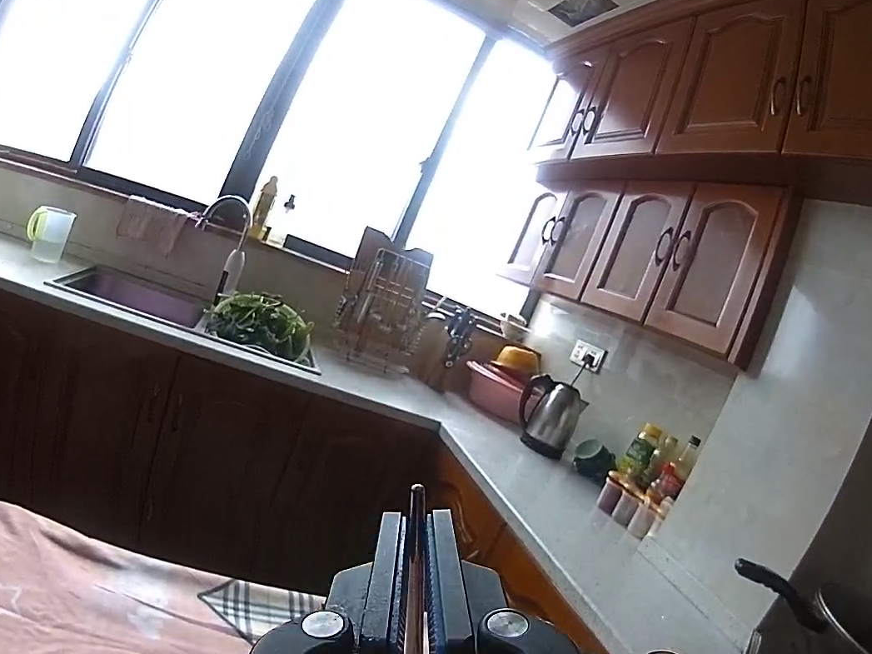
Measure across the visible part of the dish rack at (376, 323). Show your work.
Real size ≈ 27.8 cm
Edge pixels: (343, 293), (422, 317)
Size in the image = sqrt((422 - 343)^2 + (317 - 293)^2) = 83 px
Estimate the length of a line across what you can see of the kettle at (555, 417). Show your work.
Real size ≈ 19.7 cm
Edge pixels: (519, 401), (575, 427)
Size in the image = sqrt((575 - 519)^2 + (427 - 401)^2) = 62 px
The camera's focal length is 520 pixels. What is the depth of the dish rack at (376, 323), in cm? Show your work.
Distance from the camera = focal length * real size / size in the image = 520 * 27.8 / 83 = 174.2 cm
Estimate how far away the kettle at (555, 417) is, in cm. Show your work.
Distance from the camera = focal length * real size / size in the image = 520 * 19.7 / 62 = 165.2 cm
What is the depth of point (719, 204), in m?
1.013
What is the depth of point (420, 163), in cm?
191.5
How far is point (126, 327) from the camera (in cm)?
111.4
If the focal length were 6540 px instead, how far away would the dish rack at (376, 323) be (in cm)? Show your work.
Distance from the camera = focal length * real size / size in the image = 6540 * 27.8 / 83 = 2190.5 cm
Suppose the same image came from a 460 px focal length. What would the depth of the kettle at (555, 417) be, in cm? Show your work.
Distance from the camera = focal length * real size / size in the image = 460 * 19.7 / 62 = 146.2 cm
